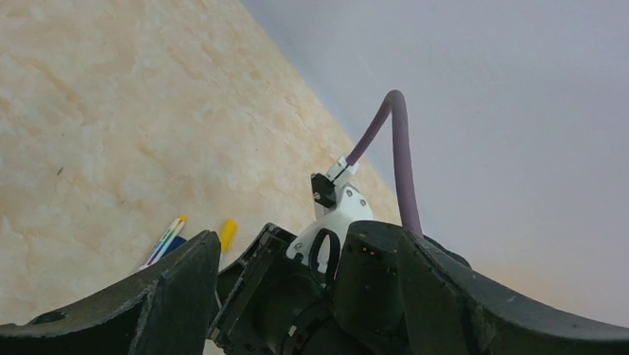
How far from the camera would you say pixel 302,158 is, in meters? Its depth is about 0.572 m.
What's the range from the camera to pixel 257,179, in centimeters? The camera is 49.4 cm from pixel 257,179.
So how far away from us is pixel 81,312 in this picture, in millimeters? Roughly 76 mm from the viewpoint.
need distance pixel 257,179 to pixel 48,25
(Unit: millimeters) It's about 259 mm.
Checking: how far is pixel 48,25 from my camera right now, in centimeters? 37.4 cm from the camera.
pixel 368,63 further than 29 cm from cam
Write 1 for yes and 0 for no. 1
